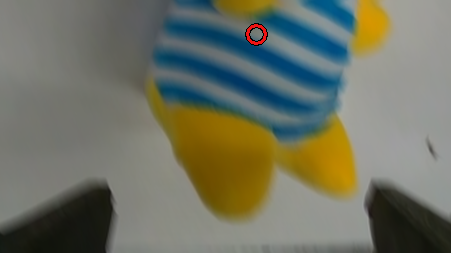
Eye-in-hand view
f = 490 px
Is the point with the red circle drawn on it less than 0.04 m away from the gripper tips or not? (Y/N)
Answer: N.
